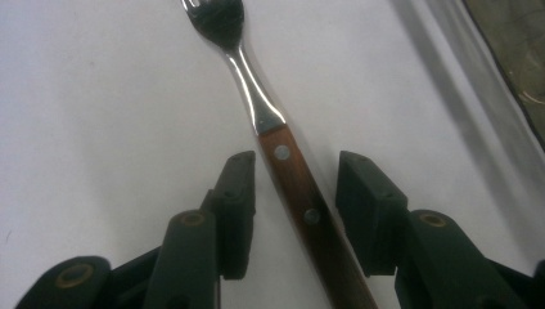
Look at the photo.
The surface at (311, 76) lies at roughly 5in from the camera.
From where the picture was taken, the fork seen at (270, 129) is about 5in away.
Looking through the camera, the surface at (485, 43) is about 4in away.
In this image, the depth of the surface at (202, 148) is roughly 5in.
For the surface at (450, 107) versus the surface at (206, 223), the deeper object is the surface at (450, 107).
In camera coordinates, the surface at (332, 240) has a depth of 4in.
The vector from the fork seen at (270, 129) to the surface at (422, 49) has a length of 3in.
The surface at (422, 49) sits 5in from the camera.
